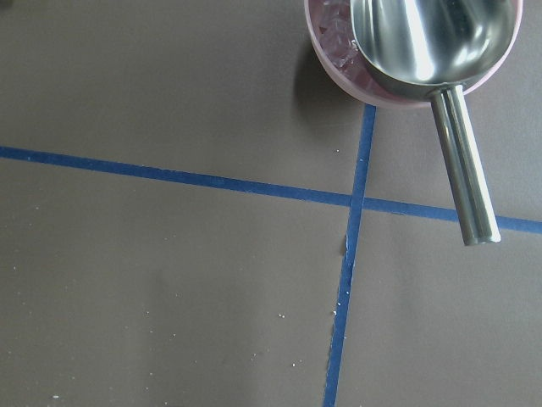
Using depth, how far is the point at <522, 294> from the point at <264, 139>? Give it in millimeters.
254 millimeters

Need the farther of the point at <456, 120> and the point at <264, 139> from the camera.
The point at <264, 139>

What is the depth value of the point at <477, 381>? Give it in millimeters.
327 millimeters

